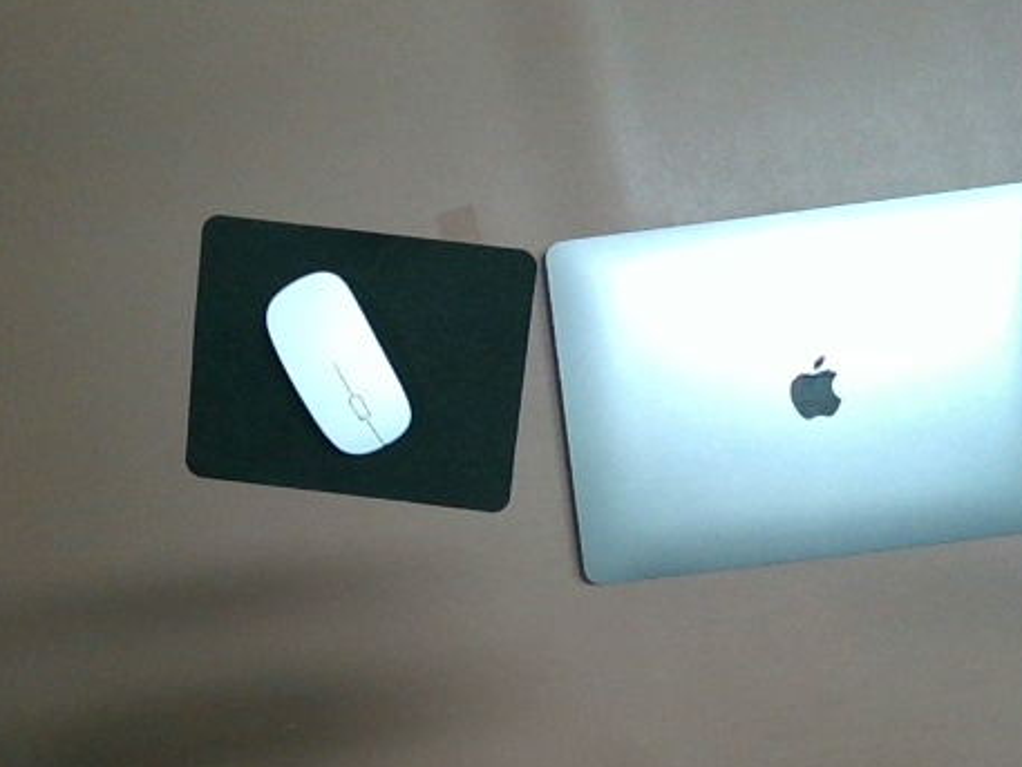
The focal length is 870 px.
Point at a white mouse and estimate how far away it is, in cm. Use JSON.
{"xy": [327, 345], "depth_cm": 51.0}
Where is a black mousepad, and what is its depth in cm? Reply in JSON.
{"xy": [446, 305], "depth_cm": 52.9}
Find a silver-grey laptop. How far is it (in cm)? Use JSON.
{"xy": [815, 383], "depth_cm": 52.5}
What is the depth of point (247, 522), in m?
0.549
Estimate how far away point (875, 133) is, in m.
0.512
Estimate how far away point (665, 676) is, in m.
0.556
